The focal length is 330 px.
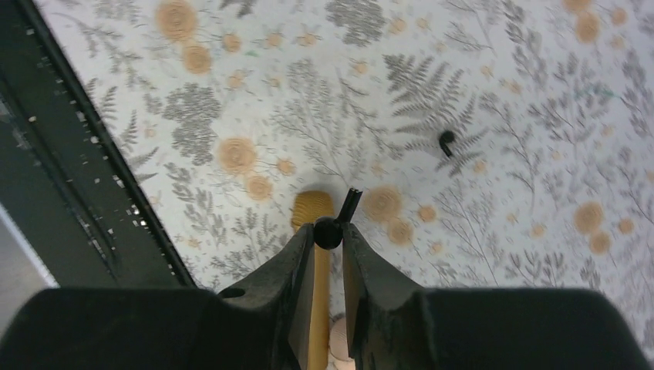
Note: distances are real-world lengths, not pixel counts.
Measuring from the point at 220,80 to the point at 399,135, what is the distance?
0.201m

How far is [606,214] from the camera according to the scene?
1.363ft

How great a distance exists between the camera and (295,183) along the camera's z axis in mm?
374

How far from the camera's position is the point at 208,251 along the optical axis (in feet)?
1.246

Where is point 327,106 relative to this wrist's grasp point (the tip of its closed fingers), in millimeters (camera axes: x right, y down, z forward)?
(-2, -107, 211)

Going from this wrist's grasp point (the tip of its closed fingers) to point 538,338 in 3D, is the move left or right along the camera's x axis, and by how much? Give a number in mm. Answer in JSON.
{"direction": "right", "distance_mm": 20}

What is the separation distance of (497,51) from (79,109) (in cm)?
44.9

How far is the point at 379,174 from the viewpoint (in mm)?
380

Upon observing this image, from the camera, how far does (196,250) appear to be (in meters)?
0.378

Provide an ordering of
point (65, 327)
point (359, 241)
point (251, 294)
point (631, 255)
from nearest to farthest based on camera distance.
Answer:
point (65, 327) < point (251, 294) < point (359, 241) < point (631, 255)

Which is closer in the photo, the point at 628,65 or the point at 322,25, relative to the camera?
the point at 322,25

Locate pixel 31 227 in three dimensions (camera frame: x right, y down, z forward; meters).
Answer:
(-0.321, 0.042, 0.355)

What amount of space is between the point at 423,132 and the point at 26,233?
1.467 ft

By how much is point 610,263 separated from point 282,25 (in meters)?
0.499

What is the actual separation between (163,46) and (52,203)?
206mm

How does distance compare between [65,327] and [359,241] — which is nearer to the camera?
[65,327]

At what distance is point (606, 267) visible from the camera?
0.430 metres

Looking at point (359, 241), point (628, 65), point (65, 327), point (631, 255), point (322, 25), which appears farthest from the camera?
point (631, 255)

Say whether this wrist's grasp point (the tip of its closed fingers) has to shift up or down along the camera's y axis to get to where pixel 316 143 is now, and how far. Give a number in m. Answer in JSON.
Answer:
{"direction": "up", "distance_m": 0.068}

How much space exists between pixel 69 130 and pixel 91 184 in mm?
59

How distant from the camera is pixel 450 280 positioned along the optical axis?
41.4 centimetres

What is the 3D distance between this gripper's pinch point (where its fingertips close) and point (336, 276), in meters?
0.265

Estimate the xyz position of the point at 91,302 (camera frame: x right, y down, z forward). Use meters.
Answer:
(-0.024, 0.011, 0.033)

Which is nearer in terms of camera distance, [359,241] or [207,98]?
[359,241]

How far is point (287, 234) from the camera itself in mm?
384

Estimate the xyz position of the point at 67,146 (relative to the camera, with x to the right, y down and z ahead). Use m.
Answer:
(-0.274, -0.045, 0.344)

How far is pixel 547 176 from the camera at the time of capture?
0.398 meters
